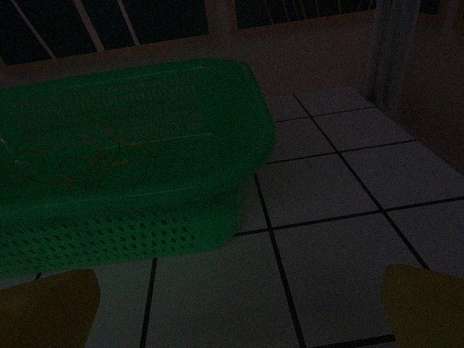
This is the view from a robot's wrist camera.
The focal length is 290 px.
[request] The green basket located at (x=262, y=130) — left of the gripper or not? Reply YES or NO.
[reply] NO
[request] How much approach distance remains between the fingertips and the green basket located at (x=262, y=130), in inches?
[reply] 4.5
